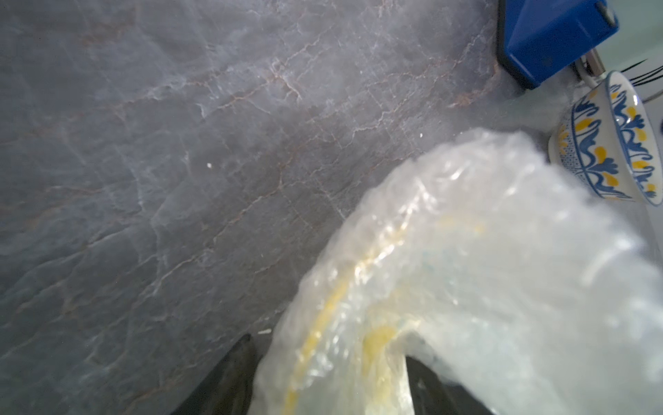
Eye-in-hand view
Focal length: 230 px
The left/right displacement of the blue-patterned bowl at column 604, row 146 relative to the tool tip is 0.23 metres to the right.
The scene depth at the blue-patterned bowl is 0.19 metres.
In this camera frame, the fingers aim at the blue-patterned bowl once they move up.
